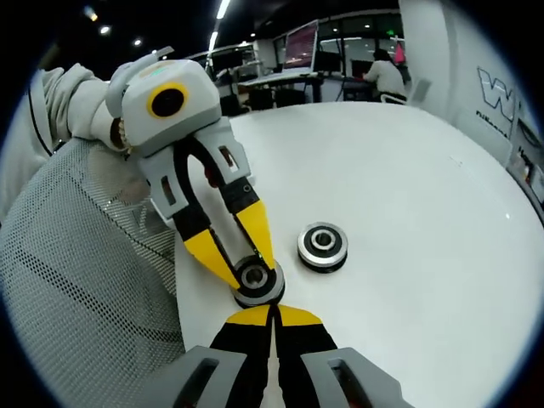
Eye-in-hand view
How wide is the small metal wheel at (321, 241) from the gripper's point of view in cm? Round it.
around 4 cm
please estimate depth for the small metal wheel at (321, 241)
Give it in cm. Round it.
around 14 cm
